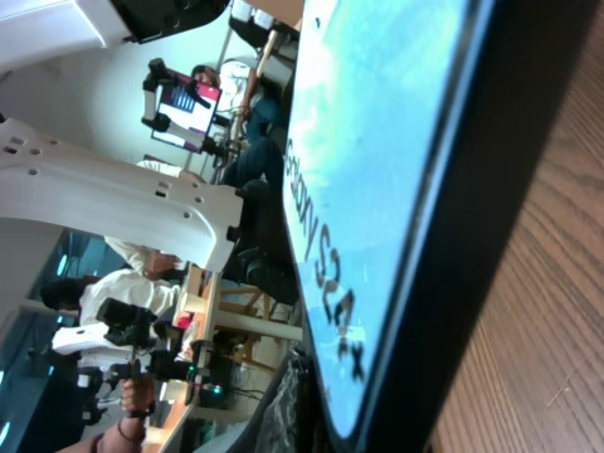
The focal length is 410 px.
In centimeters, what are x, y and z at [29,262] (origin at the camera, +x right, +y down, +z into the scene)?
(-297.6, 39.3, 466.6)

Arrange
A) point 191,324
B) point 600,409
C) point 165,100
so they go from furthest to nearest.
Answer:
point 165,100
point 191,324
point 600,409

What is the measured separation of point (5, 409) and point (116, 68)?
3389 millimetres

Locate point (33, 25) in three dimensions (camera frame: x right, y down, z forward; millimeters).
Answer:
(-136, -102, 216)

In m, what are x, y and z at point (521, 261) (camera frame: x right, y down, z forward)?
(0.153, 0.024, 0.273)

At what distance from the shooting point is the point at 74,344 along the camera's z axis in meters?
1.219

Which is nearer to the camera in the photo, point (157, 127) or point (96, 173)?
point (96, 173)

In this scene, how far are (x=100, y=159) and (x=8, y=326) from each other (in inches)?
196.71

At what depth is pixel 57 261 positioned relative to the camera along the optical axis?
15.570 feet

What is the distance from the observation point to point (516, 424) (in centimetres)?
23.9

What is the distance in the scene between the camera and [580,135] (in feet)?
0.841

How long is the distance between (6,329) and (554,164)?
17.167ft

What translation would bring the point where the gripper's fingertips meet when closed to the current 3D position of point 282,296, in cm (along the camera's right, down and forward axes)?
(-2.3, 2.8, 27.2)

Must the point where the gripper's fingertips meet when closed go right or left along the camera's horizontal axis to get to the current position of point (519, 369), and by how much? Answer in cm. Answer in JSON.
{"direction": "right", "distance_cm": 13.1}

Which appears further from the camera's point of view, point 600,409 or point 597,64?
point 597,64

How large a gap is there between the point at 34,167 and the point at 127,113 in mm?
4312

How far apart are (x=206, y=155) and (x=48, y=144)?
346.5cm

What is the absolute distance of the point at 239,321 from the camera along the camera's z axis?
2293 mm

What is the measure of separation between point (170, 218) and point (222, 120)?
341.3 cm

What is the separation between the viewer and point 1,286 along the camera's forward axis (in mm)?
4424

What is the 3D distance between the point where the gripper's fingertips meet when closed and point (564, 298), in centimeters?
20.7

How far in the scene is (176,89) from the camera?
11.223ft

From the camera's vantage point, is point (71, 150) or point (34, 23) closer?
point (34, 23)

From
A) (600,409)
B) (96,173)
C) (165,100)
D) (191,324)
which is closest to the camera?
(600,409)

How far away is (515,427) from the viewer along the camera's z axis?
0.239 metres

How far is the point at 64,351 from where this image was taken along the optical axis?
1249 millimetres

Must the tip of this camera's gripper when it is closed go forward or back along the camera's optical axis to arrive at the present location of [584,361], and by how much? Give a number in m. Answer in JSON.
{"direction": "forward", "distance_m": 0.117}
